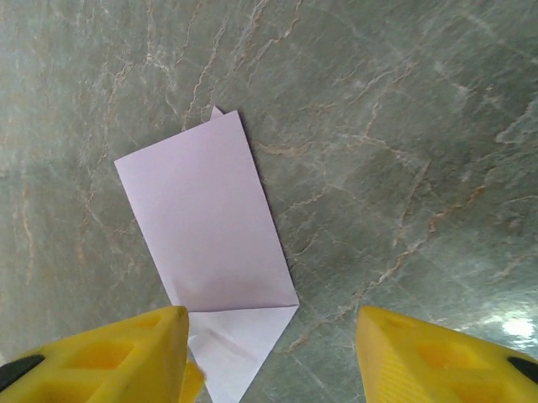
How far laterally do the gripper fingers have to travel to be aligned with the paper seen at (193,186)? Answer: Left 45 mm.
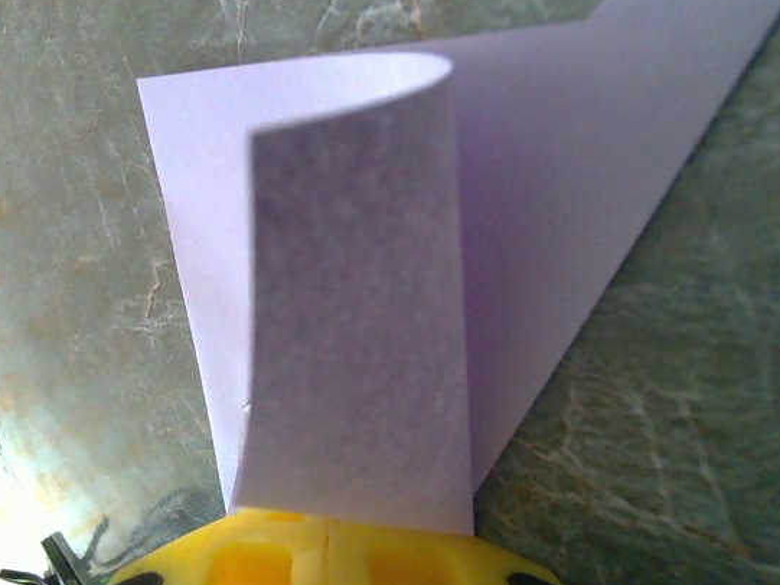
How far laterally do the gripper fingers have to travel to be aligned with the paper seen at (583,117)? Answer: Right 20 mm.
